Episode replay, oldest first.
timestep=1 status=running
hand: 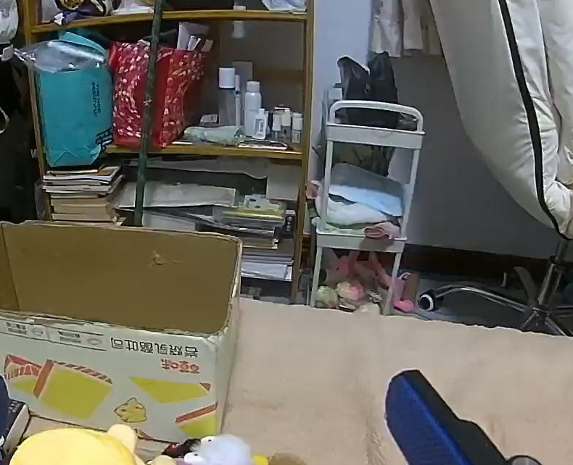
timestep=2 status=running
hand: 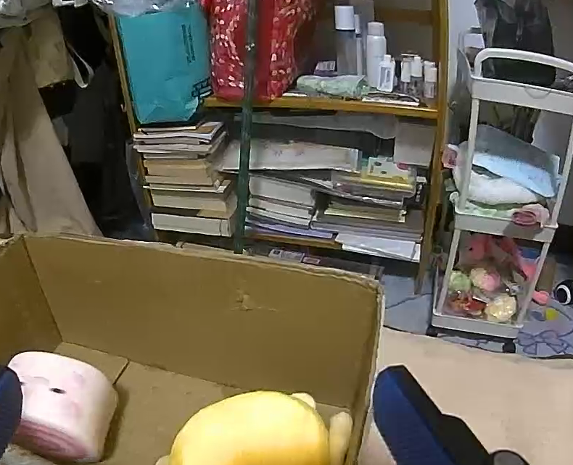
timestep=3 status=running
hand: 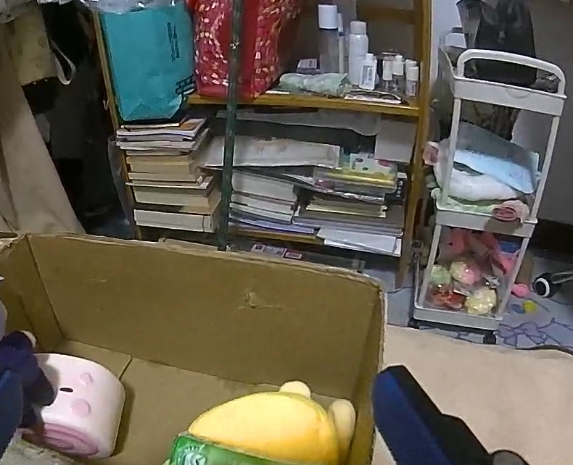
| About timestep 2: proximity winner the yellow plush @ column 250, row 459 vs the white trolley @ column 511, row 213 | The yellow plush. |
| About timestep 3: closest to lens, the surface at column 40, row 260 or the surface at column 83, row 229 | The surface at column 40, row 260. |
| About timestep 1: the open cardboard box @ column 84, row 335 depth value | 25.8 centimetres. |
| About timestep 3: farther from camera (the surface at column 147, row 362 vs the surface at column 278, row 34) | The surface at column 278, row 34. |
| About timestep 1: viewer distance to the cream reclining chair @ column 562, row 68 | 55.9 centimetres. |
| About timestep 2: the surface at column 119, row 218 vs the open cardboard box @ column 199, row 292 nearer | The open cardboard box @ column 199, row 292. |
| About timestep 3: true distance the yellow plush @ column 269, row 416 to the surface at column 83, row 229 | 104.6 centimetres. |
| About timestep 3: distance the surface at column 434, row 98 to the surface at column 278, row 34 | 33.4 centimetres. |
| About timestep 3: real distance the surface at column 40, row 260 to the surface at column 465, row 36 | 76.7 centimetres. |
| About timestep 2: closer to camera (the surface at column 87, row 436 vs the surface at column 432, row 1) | The surface at column 87, row 436. |
